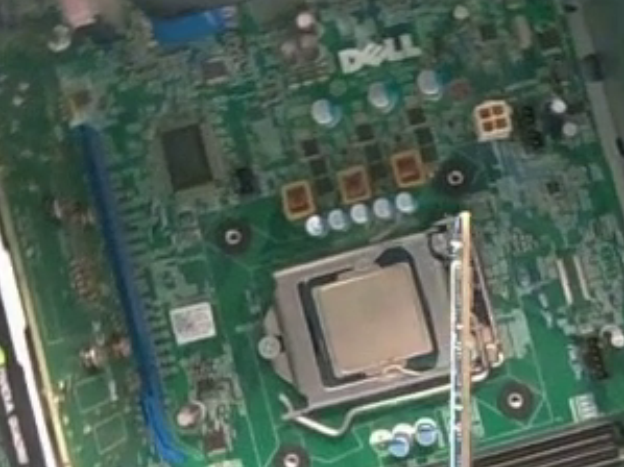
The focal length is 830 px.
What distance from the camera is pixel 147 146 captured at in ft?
0.923

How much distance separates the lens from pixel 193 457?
0.897 ft

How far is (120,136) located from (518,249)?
0.137 m

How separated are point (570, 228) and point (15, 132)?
0.552ft

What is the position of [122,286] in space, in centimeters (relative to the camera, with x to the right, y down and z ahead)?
(-5.9, 1.7, 26.7)

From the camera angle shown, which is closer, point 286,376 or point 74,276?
point 74,276

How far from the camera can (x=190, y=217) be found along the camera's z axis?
278 millimetres

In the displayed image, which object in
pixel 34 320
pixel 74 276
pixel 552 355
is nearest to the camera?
pixel 34 320

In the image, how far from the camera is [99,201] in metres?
0.270

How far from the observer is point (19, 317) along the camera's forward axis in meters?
0.207

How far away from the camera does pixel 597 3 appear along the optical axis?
0.260 meters

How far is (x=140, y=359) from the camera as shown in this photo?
26.5 centimetres

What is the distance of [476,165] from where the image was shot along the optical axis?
0.269 m

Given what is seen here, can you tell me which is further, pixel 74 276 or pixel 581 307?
pixel 581 307

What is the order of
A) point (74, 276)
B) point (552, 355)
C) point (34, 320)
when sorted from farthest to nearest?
point (552, 355), point (74, 276), point (34, 320)

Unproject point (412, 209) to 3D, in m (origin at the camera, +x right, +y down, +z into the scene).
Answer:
(0.032, -0.008, 0.263)

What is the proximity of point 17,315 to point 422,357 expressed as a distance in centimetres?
12.1

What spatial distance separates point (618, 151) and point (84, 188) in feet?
0.572

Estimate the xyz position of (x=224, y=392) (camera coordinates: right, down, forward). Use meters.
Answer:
(-0.028, 0.052, 0.274)

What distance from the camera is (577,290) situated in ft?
0.866

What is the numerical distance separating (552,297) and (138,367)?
0.438ft

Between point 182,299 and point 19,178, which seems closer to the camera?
point 19,178

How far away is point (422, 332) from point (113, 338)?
9.4 centimetres
